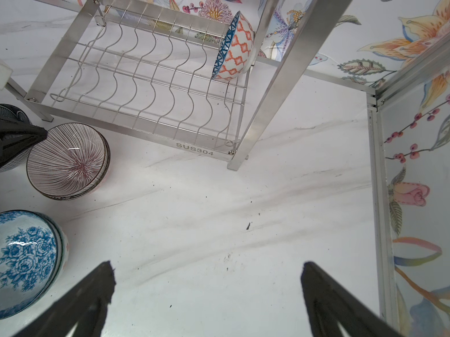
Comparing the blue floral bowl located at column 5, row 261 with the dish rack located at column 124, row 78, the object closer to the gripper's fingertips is the blue floral bowl.
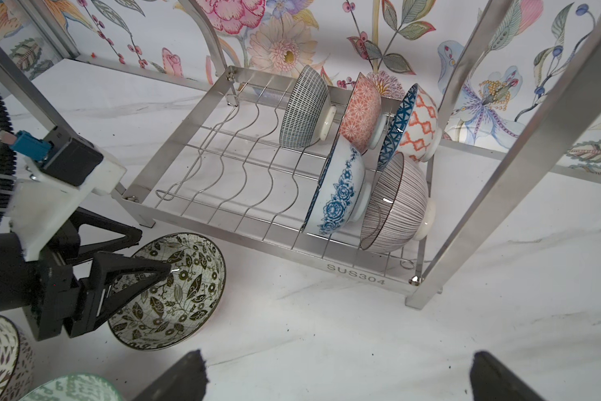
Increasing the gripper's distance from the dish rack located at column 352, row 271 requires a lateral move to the left.
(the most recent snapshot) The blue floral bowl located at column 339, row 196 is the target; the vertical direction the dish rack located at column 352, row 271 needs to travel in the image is up.
